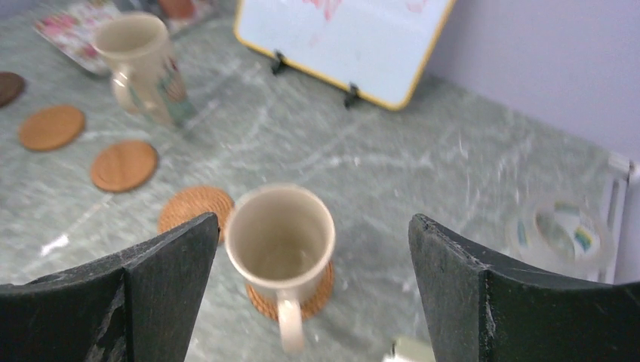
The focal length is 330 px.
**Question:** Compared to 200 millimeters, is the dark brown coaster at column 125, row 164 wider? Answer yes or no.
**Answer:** no

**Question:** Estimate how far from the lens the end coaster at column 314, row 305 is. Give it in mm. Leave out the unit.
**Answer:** 383

